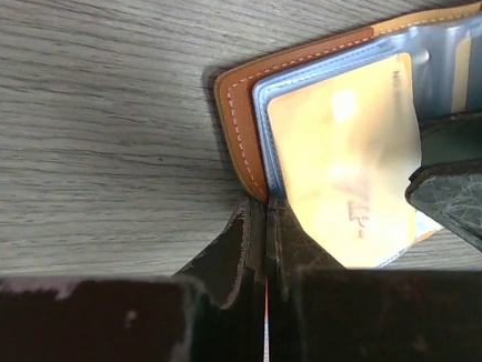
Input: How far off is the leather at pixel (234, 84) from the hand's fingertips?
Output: 45 mm
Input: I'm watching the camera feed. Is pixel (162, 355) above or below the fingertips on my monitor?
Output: below
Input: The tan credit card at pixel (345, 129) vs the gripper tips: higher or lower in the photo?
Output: higher
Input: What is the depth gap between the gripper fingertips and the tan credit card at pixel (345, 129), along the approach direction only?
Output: 18 mm
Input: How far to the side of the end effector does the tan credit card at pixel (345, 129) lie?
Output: 27 mm to the right
